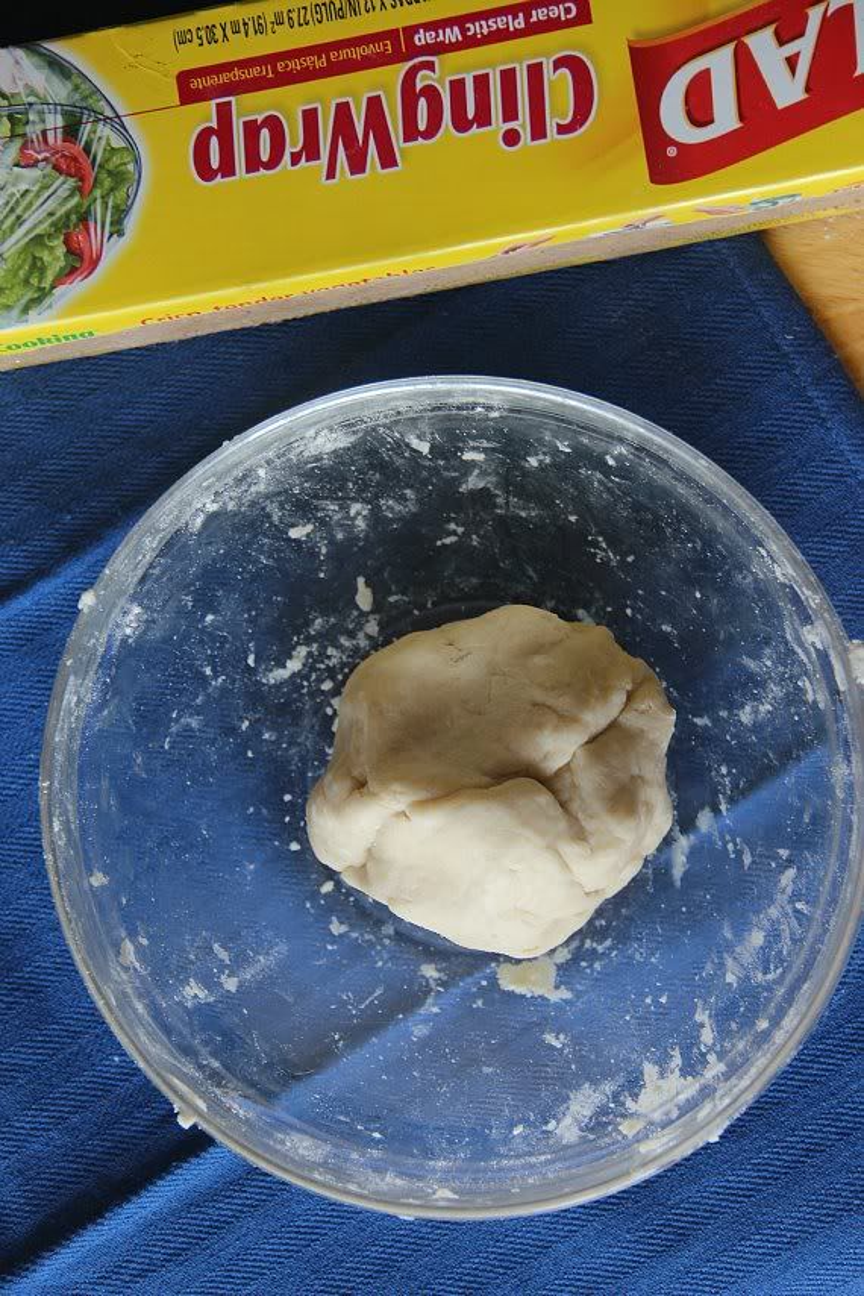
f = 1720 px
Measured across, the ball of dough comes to 90 mm.
